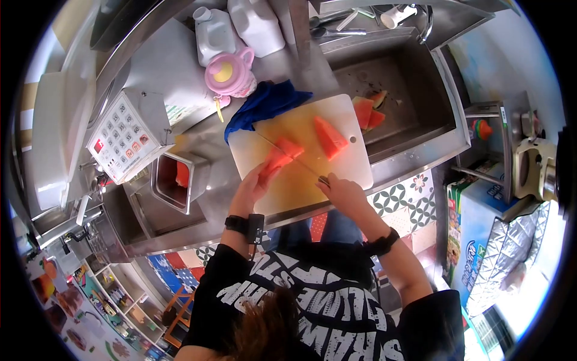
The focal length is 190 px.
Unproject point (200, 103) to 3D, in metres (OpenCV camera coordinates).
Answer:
(-0.231, -0.178, 0.405)

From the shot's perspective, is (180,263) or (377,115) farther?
(180,263)

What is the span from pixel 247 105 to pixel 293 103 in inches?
5.06

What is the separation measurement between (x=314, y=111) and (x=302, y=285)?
0.425 metres

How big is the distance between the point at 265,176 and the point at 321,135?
183 millimetres

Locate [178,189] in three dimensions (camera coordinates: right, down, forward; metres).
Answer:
(-0.390, 0.053, 0.555)

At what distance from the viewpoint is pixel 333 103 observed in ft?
1.565

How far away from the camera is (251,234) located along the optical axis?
1.267 ft

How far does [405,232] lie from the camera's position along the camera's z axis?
1416mm

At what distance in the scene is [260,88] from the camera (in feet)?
1.572

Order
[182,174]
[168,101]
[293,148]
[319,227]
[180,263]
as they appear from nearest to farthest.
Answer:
[168,101] < [293,148] < [182,174] < [319,227] < [180,263]

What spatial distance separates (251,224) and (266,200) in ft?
0.656

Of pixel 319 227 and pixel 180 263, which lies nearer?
pixel 319 227

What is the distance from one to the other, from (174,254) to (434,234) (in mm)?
3151

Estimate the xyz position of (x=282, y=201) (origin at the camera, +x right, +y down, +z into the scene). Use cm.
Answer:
(-2.9, 9.0, 58.6)

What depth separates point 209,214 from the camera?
628 millimetres

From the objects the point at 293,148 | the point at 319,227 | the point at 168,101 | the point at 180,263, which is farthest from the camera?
the point at 180,263

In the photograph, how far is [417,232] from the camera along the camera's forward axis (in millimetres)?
1445

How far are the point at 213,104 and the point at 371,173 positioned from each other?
0.499 metres

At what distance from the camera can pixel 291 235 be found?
609mm

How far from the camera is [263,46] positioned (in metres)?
0.405

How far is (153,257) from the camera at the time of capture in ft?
6.861

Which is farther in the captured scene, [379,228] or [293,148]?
[293,148]
